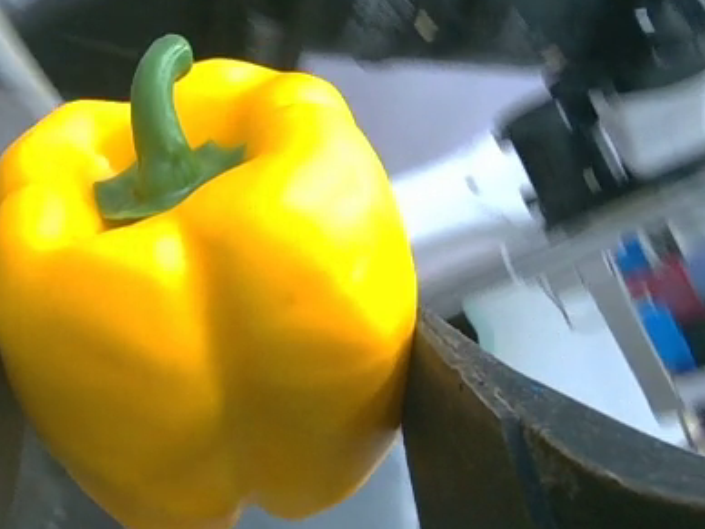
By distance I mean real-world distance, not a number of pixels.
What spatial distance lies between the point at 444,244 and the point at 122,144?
0.432 metres

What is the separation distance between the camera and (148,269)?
0.103 meters

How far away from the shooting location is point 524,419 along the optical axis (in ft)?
0.300

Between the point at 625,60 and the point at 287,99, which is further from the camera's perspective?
the point at 625,60

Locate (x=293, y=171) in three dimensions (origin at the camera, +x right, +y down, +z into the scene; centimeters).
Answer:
(-0.8, -1.3, 10.8)

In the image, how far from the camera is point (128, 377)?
0.107 m

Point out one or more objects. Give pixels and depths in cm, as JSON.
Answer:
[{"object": "yellow bell pepper", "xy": [206, 304], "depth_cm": 10.8}]

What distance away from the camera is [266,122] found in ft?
0.380

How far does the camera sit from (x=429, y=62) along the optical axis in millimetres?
274

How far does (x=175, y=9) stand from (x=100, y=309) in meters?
0.158

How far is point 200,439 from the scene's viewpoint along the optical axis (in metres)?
0.113

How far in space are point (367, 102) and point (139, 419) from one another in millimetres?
696

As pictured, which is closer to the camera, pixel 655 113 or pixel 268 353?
pixel 268 353

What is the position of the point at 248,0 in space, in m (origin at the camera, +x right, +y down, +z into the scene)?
(-0.031, -0.079, 0.230)

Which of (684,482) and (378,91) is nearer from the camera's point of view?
(684,482)

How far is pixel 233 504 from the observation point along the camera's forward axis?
12.4 cm

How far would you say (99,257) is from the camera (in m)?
0.103

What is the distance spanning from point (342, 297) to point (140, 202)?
1.33 inches
